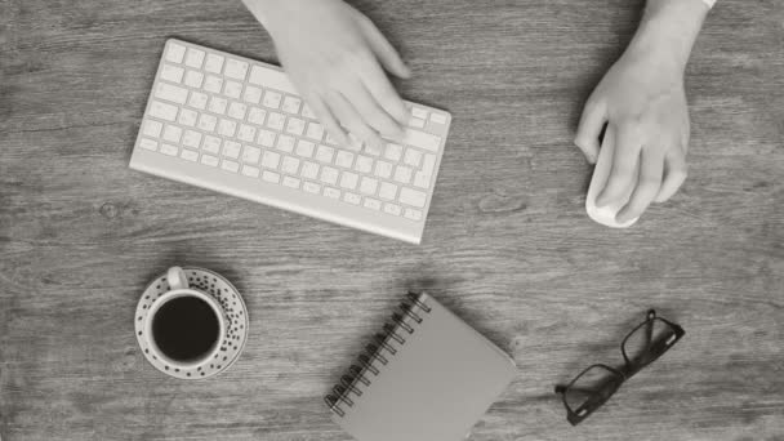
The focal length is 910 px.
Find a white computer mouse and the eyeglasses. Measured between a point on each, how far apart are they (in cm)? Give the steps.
White computer mouse: pixel (600, 186), depth ≈ 87.5 cm
Eyeglasses: pixel (614, 378), depth ≈ 88.2 cm
Gap in the image plane ≈ 18.6 cm
Depth gap = 88.2 - 87.5 = 0.7 cm
Distance = √(gap in the image plane² + depth gap²) = √(18.6² + 0.7²) = 18.6 cm
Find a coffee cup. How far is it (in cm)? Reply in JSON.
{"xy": [183, 324], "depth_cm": 83.0}
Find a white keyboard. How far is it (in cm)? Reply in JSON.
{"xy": [283, 145], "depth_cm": 87.3}
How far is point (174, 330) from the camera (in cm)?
83.0
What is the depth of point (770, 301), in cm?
90.0
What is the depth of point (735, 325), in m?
0.895
